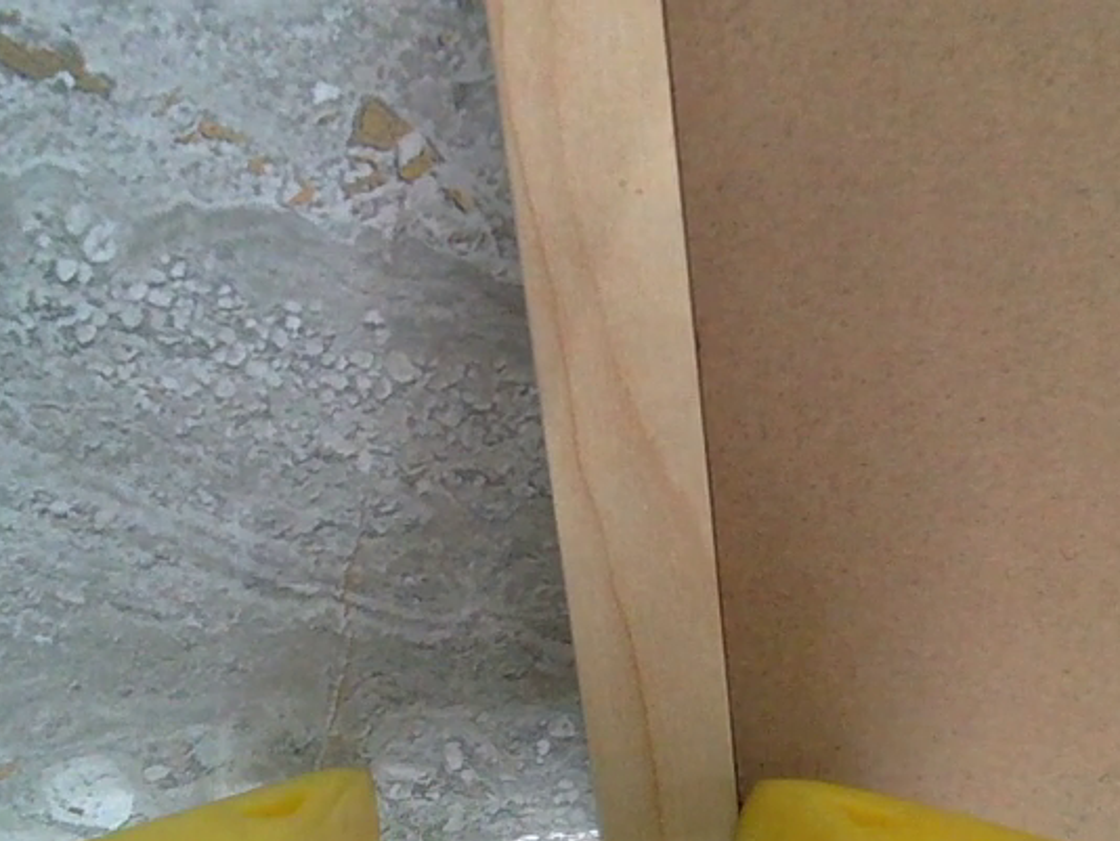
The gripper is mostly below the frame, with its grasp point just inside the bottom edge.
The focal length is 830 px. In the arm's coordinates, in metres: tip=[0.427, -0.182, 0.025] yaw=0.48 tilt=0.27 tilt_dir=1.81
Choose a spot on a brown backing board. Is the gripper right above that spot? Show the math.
Brown backing board: pixel (957, 200)
Where the gripper would land: (570, 770)
Gap right in the picture ≈ 0.042 m
Gap up in the picture ≈ 0.067 m
Picture right, in the arm's axes = (cos(yaw), sin(yaw)) = (cos(0.48), sin(0.48)) = (0.887, 0.462)
Picture up, in the arm's axes = (-sin(yaw), cos(yaw)) = (-0.462, 0.887)
Move = gap right * picture right + gap up * picture up = 0.042 * (0.887, 0.462) + 0.067 * (-0.462, 0.887) = (0.006, 0.079) m
New position = tip + move = (0.427, -0.182) + (0.006, 0.079) = (0.433, -0.103) m
Distance to move = sqrt(0.006^2 + 0.079^2) = 0.079 m
Lined up (within 0.02 m)? 0.079 >= 0.02, so no
